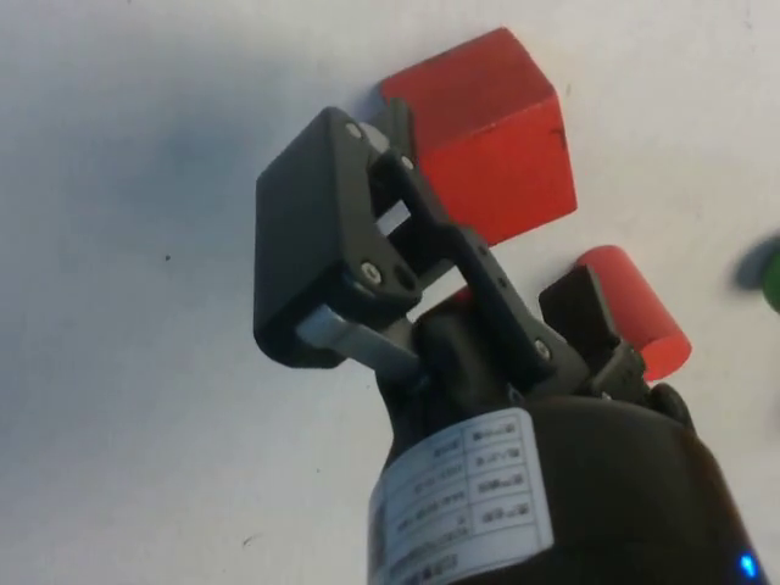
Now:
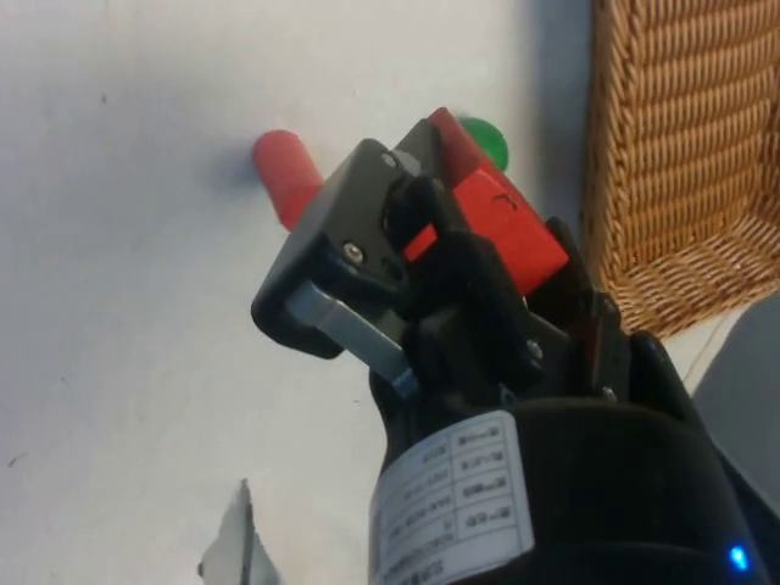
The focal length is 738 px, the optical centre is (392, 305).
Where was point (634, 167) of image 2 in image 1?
out of view
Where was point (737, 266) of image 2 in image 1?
out of view
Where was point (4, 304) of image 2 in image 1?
[285, 405]
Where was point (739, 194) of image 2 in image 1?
out of view
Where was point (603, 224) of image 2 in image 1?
out of view
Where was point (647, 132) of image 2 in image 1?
out of view
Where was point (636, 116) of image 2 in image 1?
out of view
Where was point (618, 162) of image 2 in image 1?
out of view
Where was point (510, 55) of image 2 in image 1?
out of view
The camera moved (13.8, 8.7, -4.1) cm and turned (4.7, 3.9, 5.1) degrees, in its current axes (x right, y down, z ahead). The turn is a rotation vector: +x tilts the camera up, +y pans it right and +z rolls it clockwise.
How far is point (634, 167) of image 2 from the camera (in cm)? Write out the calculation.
In image 1: out of view, so can't triangulate
Depth ≈ 48.7 cm
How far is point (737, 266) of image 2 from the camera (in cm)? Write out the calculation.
In image 1: out of view, so can't triangulate
Depth ≈ 55.3 cm
